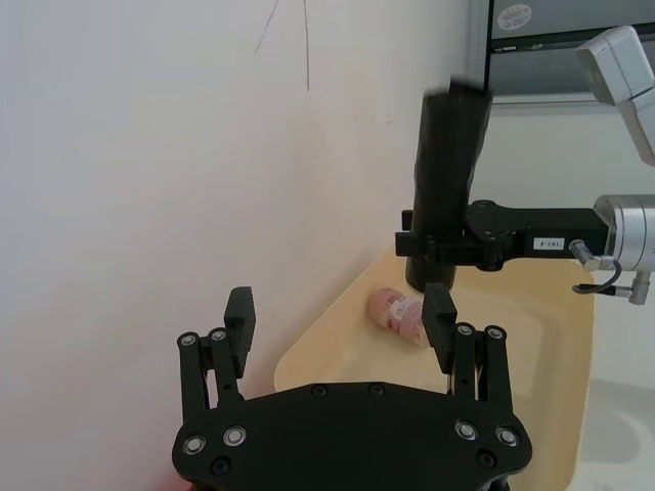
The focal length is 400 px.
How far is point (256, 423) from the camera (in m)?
0.11
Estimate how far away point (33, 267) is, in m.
0.20
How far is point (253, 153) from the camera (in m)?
0.33
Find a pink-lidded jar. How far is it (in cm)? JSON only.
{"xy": [394, 311], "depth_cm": 49.7}
